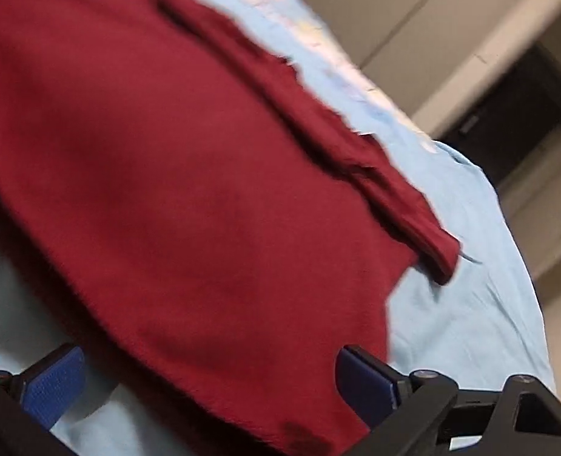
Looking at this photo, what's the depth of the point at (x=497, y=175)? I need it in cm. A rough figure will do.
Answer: The depth is 428 cm.
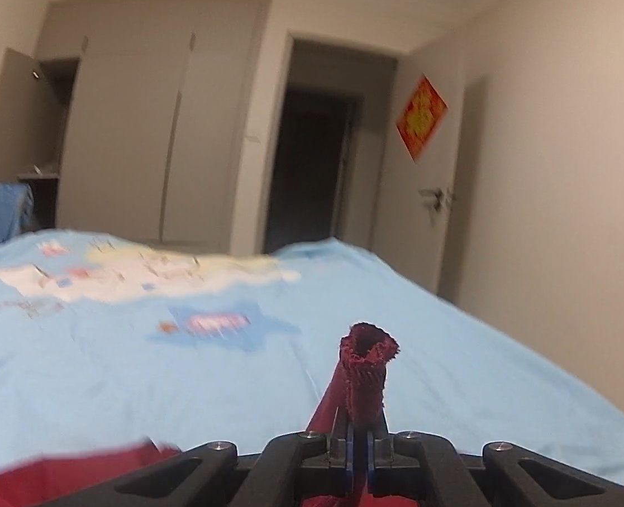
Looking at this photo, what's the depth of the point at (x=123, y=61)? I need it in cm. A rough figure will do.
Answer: The depth is 256 cm.
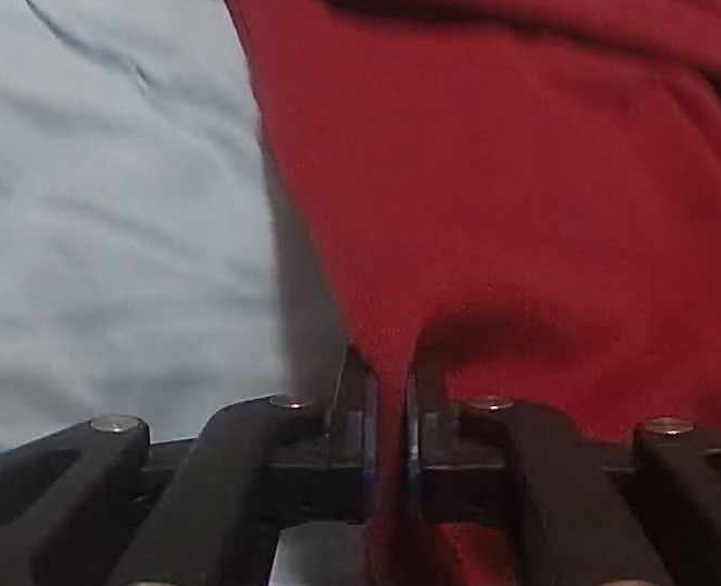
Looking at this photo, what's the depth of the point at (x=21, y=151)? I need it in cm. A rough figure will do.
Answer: The depth is 24 cm.
